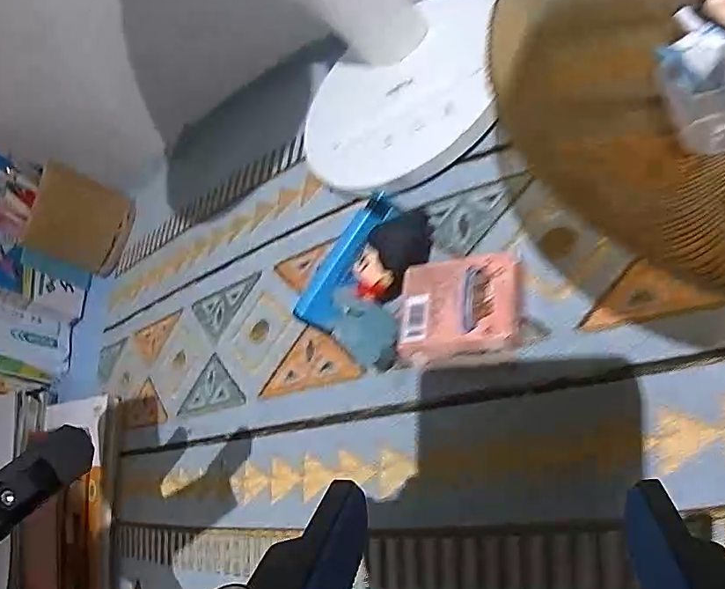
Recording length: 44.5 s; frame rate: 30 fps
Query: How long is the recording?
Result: The recording is 44.5 s long.
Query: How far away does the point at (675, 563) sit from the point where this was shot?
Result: Approximately 72 mm
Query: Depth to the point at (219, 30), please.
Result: Approximately 408 mm
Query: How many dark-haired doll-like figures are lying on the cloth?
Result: Just one
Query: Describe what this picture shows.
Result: A gripper's view of a patterned cloth with a doll-like figure, a blue object and a small box grouped together, near a white round base and a brown round object.
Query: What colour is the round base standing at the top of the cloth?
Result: White
